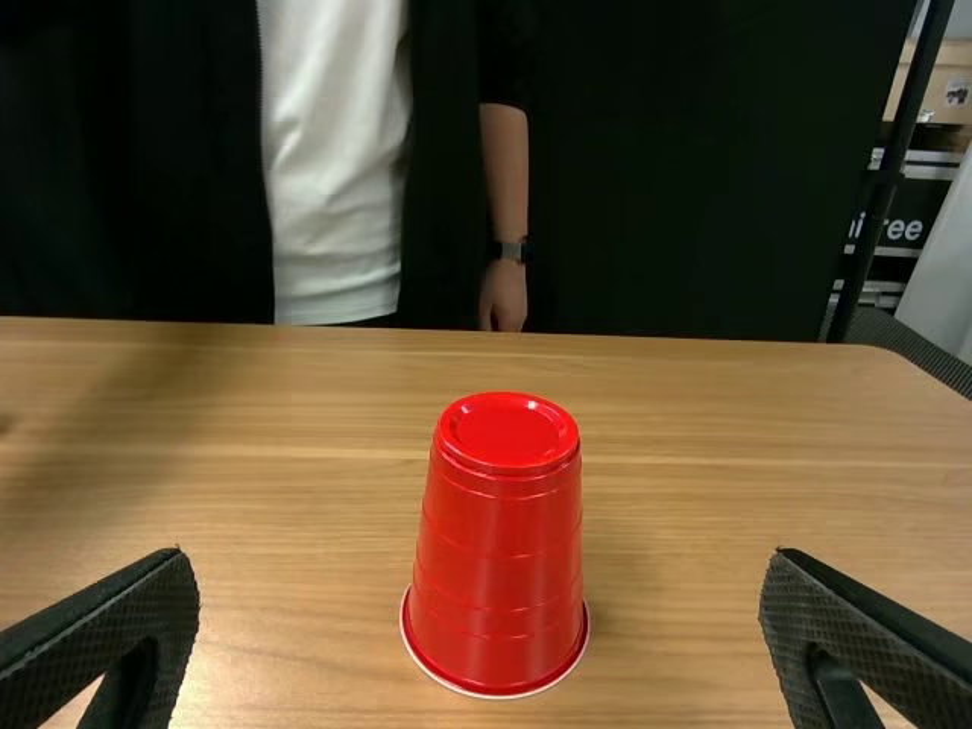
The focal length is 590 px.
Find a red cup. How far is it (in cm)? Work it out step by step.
Position in the image: (494, 614)
Endpoints: (495, 394), (495, 697)
Apparent size = 697 - 394 = 303 px
Real size ≈ 13.9 cm
Depth = focal length * real size / apparent size = 590 * 13.9 / 303 = 27.1 cm
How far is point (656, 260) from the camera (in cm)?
84.8
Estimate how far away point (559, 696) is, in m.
0.27
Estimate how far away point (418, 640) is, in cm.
28.1
